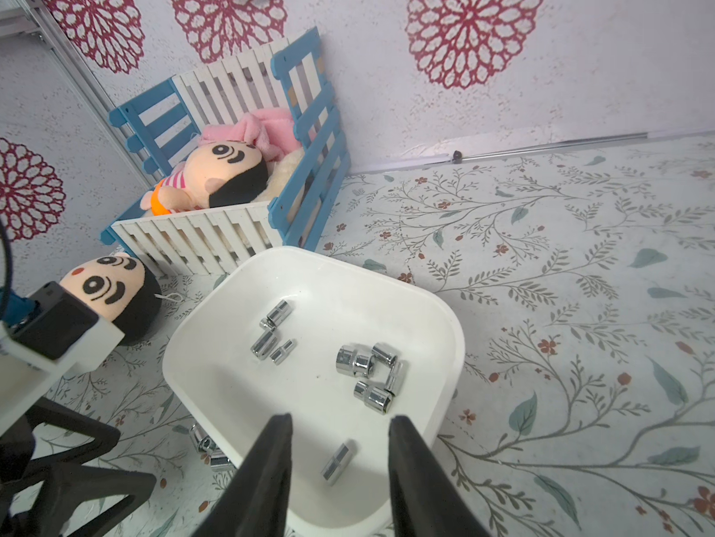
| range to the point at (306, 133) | 41.7 centimeters |
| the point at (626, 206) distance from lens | 34.1 centimeters |
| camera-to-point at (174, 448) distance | 27.3 centimeters |
